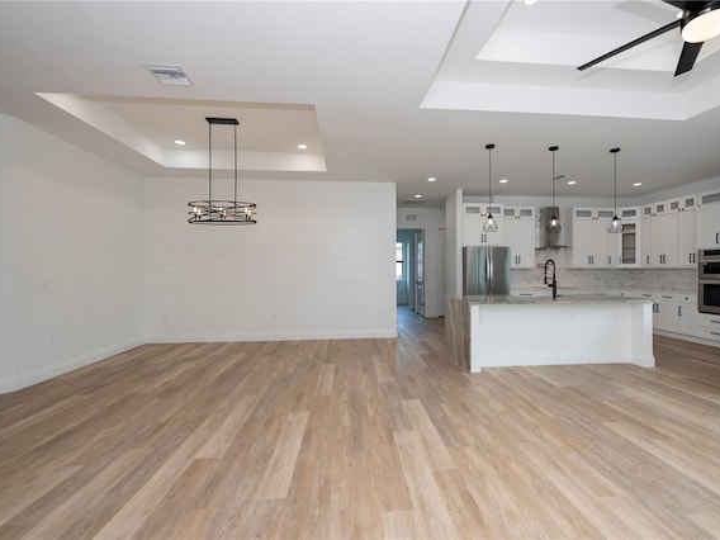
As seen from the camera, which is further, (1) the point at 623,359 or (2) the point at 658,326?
(2) the point at 658,326

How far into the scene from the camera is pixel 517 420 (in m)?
2.83

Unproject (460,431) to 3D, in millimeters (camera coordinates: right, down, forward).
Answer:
(837, 1328, 2668)

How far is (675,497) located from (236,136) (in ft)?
19.4

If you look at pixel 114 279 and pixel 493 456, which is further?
pixel 114 279

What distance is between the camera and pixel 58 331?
4.47m

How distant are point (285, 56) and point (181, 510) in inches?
123

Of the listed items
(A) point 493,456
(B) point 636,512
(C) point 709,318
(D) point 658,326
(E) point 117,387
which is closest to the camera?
(B) point 636,512

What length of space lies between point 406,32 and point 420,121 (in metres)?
1.46

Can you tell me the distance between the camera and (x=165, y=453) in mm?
2522

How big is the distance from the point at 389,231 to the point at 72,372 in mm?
5232

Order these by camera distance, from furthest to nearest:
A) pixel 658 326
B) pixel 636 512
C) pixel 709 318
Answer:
pixel 658 326 → pixel 709 318 → pixel 636 512

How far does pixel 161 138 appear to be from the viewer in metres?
5.26

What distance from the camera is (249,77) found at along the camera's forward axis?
2940mm

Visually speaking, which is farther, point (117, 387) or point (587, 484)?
point (117, 387)

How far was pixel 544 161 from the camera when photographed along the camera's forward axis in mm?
5062

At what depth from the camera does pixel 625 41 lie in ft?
9.55

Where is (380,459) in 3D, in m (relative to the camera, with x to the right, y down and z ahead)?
(0.16, 1.33, 2.32)

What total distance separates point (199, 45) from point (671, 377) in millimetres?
5969

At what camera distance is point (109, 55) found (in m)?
2.69

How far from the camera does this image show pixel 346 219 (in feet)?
21.2

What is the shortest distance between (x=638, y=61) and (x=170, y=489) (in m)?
5.26

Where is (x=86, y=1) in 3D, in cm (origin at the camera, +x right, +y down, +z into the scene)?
(-170, -168, 216)
